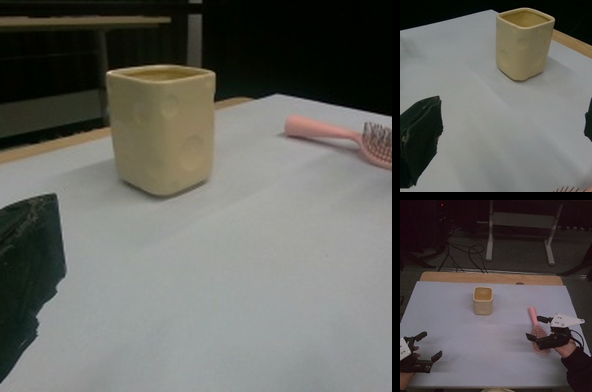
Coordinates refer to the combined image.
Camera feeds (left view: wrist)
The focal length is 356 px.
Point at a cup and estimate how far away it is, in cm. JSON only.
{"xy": [164, 133], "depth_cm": 30.5}
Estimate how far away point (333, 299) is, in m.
0.227
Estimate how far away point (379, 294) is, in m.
0.232
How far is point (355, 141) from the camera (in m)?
0.464
